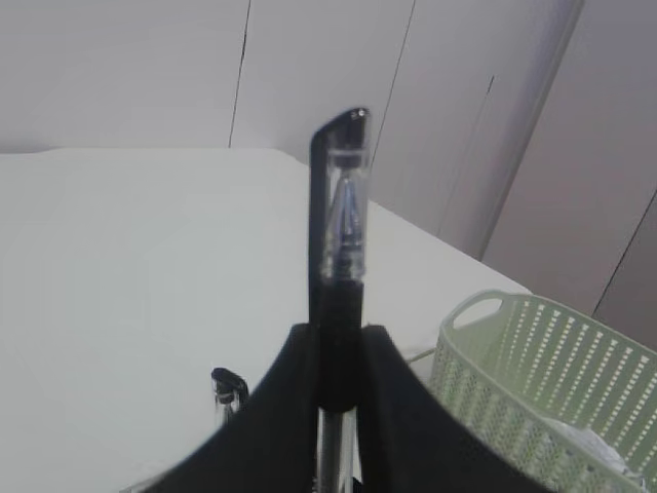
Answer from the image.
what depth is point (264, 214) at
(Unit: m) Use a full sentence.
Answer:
Measured from the camera, point (264, 214) is 0.681 m away.
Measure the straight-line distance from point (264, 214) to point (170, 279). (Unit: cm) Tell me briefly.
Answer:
Straight-line distance, point (264, 214) to point (170, 279): 21.9 cm.
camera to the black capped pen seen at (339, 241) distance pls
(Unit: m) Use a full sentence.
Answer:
The distance between the lens and the black capped pen seen at (339, 241) is 0.109 m.
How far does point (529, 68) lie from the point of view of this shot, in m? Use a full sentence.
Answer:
The estimated depth of point (529, 68) from the camera is 1.512 m.
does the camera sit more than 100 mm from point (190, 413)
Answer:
yes
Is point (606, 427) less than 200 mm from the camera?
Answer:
no
